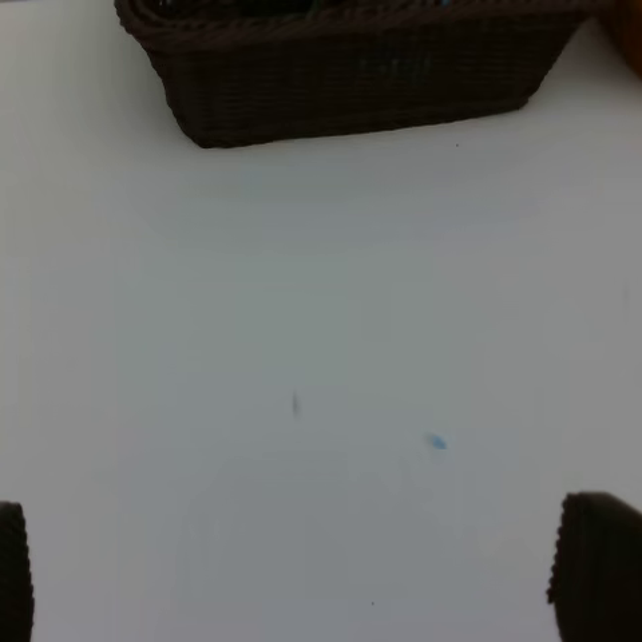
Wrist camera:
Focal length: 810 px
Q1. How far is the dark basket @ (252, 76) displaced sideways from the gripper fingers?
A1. Left: 1.2 centimetres.

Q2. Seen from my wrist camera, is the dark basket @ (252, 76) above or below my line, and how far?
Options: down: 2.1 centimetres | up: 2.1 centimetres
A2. up: 2.1 centimetres

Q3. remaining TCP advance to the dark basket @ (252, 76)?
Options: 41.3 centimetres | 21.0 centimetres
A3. 41.3 centimetres

